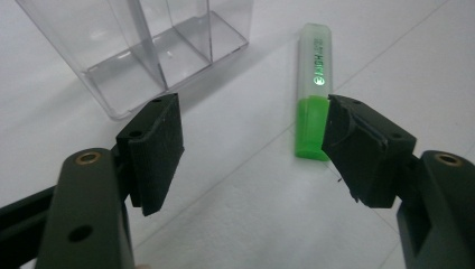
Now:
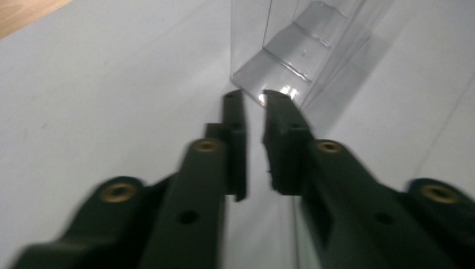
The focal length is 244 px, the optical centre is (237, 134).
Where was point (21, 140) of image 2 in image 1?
out of view
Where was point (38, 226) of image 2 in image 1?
[121, 38]
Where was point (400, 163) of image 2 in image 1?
[383, 37]
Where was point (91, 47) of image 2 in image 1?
out of view
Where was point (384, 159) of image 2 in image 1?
[371, 34]
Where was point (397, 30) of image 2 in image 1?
out of view
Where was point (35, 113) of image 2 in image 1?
out of view
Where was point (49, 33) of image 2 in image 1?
out of view
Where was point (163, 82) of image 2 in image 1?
out of view
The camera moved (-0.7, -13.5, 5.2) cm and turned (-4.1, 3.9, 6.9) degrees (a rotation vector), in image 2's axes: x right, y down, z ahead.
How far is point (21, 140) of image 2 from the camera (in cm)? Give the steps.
Match in image 1: out of view, so can't triangulate
Depth by eye ≈ 15.9 cm
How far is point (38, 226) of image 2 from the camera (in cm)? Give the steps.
Match in image 1: (121, 38)
Lens distortion: small
With the camera's turn undone = (121, 38) rotated by (4.1, -3.9, -6.9) degrees = (83, 30)
Shift in y = 30 − 226 = -196 px
Pixels from centre = 30 − 134 = -104 px
Depth = (focal length × move down − pixels from centre × move ahead) ÷ shift = (244 × (-13.5) − (-104) × 5.2) ÷ (-196) = (-3294 − (-540.8)) ÷ (-196) = -2753.2 ÷ (-196) = 14.0 cm
